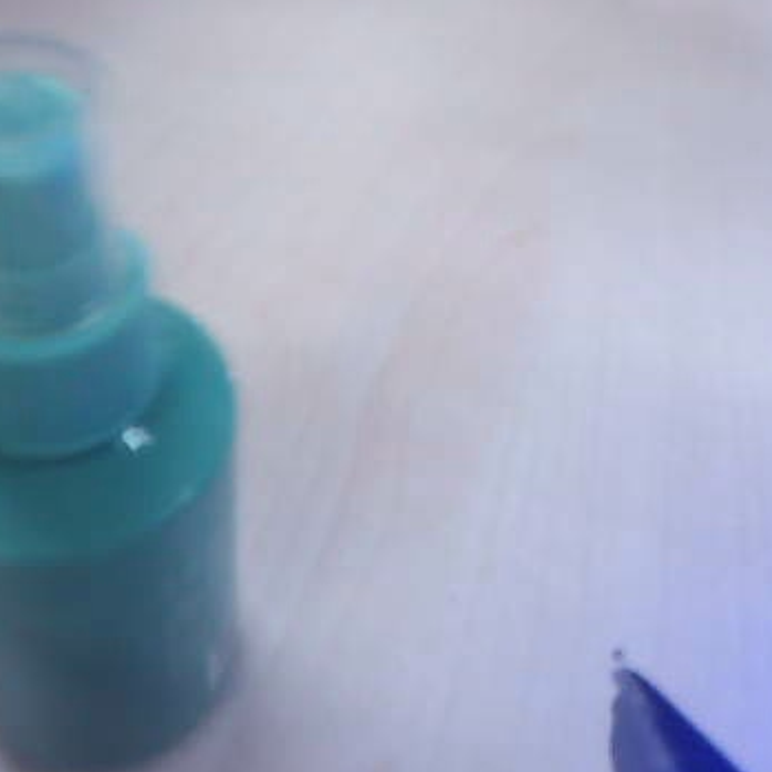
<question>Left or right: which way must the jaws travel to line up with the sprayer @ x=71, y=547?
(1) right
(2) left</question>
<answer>2</answer>
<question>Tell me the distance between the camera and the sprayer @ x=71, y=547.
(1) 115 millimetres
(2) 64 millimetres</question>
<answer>1</answer>
